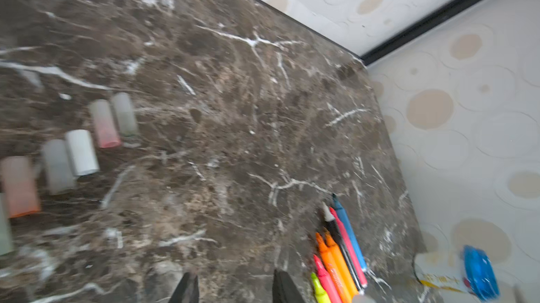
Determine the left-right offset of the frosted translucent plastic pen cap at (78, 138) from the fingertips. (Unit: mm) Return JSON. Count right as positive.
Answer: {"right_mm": -120}
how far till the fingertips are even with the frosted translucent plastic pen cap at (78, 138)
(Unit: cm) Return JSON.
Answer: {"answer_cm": 10.0}
